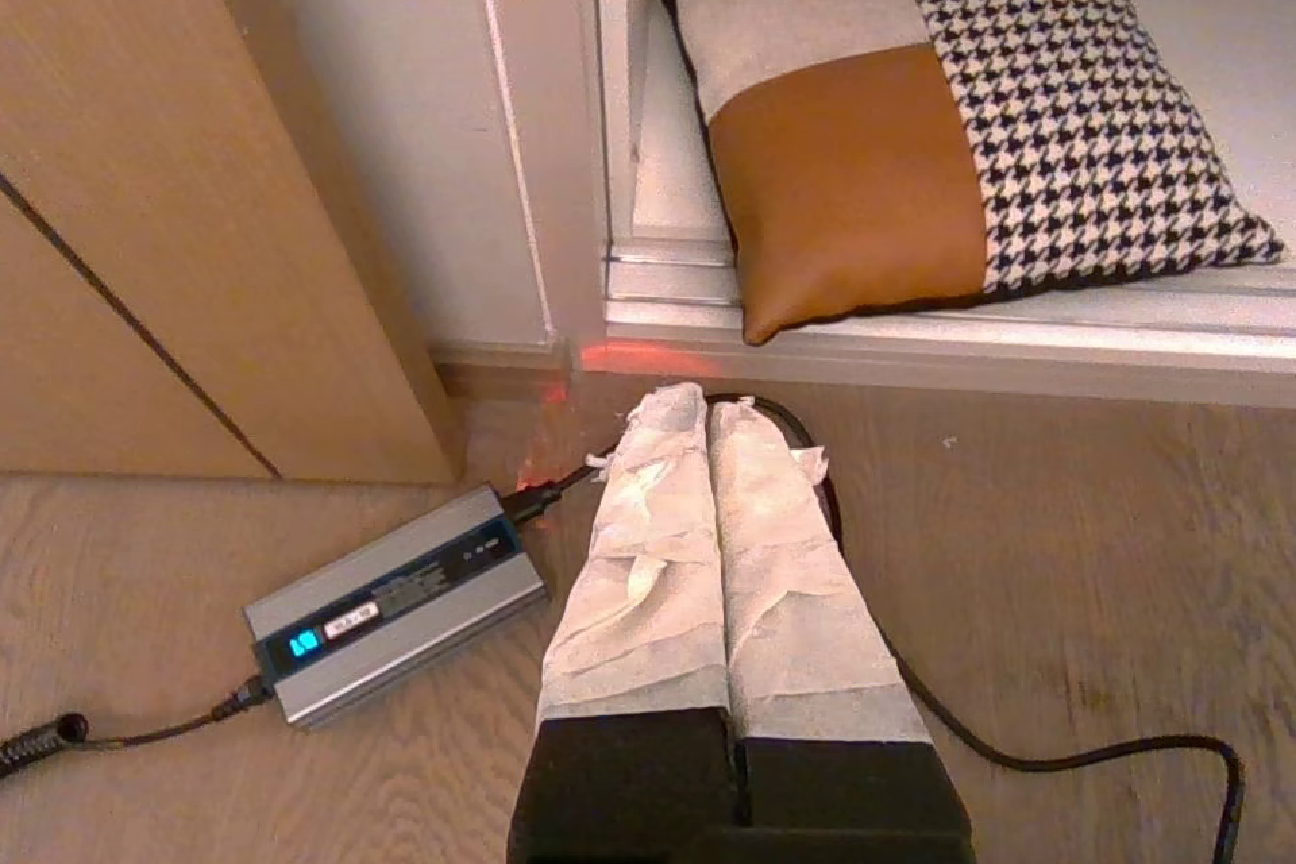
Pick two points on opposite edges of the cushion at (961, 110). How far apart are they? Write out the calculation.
True size: about 40.2 cm
Opposite edges: (708, 151), (1174, 77)
Size in the image = sqrt((1174 - 708)^2 + (151 - 77)^2) = 472 px
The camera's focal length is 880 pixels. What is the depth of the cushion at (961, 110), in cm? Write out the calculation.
Distance = focal length * true size / size in the image = 880 * 40.2 / 472 = 74.9 cm
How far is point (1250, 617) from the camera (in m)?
0.730
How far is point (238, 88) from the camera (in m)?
0.381
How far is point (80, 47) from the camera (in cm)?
36.7
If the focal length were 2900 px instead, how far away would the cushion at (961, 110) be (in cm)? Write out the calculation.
Distance = focal length * true size / size in the image = 2900 * 40.2 / 472 = 247.0 cm
